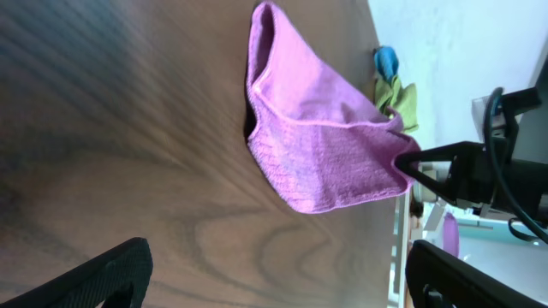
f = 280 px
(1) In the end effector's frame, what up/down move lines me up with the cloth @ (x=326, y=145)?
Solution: down by 7cm
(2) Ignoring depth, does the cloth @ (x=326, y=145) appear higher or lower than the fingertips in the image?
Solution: higher
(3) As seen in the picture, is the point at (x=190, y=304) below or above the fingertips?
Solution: below
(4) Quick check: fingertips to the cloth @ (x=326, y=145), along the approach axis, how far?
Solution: 26cm
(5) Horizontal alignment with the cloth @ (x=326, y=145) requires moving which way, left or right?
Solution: right
